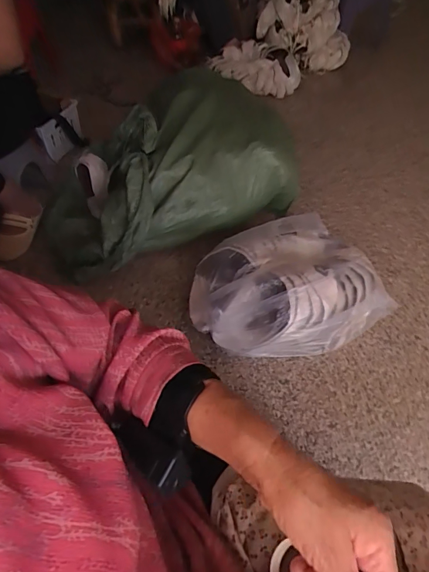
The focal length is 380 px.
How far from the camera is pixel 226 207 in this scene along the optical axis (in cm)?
101.7

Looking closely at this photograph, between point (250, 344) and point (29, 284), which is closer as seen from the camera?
point (29, 284)

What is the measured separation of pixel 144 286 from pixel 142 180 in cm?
30.0

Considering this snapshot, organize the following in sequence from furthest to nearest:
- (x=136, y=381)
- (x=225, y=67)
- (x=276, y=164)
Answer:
(x=225, y=67) → (x=276, y=164) → (x=136, y=381)

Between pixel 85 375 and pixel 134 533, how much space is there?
5.08 inches

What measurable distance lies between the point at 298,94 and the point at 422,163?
586 millimetres

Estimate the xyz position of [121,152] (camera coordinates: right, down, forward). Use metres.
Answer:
(-0.263, -0.378, 1.083)

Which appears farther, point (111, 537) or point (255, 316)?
point (255, 316)

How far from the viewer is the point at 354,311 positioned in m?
0.876

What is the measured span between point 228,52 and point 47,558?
5.041ft

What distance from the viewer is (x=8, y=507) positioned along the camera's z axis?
0.192 meters

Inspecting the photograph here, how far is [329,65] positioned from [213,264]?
1.329 metres

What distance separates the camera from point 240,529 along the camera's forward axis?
36.1 cm

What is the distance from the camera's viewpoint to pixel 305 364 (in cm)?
93.6

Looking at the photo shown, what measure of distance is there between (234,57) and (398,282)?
986mm

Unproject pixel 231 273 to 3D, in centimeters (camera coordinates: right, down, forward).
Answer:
(4.1, -3.0, 90.5)

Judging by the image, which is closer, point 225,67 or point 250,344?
point 250,344

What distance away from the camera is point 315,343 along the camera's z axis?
2.907 feet

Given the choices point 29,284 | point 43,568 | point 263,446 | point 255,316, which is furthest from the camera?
point 255,316

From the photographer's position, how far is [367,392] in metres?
0.900

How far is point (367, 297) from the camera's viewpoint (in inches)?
34.65

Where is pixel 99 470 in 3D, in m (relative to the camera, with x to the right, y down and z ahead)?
(-0.078, 0.126, 0.260)

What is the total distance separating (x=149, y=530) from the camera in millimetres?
289
